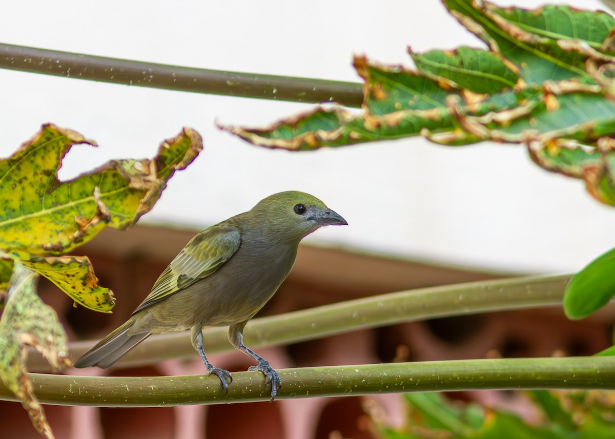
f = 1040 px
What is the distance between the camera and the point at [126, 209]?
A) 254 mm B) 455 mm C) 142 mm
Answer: B) 455 mm
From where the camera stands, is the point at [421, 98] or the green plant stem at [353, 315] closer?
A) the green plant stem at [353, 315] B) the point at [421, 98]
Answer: B) the point at [421, 98]
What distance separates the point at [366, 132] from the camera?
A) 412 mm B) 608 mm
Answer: A) 412 mm
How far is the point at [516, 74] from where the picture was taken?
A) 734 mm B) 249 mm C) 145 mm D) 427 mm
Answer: D) 427 mm
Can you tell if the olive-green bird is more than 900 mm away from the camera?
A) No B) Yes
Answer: A) No
